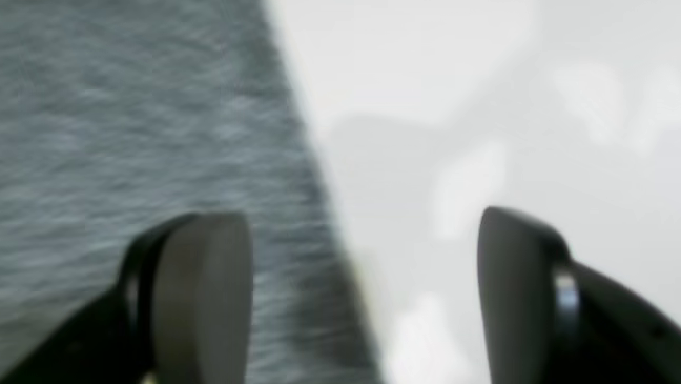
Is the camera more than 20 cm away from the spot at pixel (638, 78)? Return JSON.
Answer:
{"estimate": false}
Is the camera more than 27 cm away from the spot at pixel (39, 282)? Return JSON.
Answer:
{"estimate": false}
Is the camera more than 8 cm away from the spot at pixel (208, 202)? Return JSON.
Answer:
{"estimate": true}
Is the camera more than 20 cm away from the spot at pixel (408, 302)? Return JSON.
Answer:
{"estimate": false}
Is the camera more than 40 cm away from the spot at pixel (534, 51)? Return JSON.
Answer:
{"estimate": false}
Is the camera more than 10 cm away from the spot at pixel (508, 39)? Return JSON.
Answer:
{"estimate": true}
